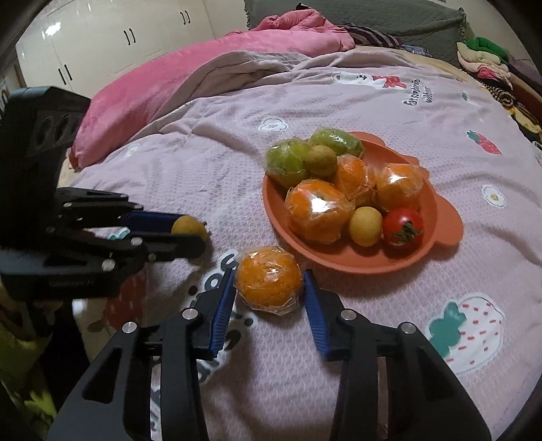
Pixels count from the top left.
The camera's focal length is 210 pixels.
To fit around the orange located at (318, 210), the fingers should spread 4.2 cm.
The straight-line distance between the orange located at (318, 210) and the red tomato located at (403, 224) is 5.3 cm.
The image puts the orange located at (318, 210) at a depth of 12.0 cm.
